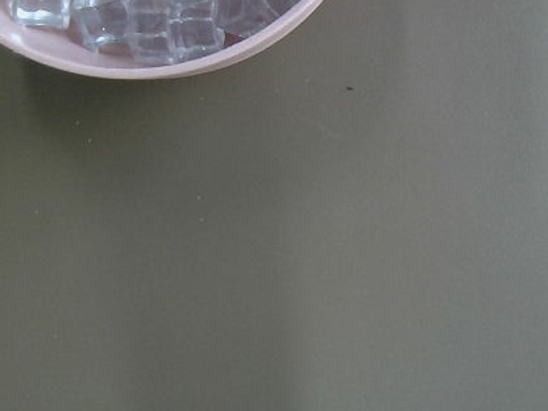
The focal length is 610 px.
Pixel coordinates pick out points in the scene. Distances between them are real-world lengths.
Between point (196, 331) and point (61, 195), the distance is 11 centimetres.
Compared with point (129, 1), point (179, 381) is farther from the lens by 6 centimetres.
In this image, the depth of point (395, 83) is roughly 32 centimetres.
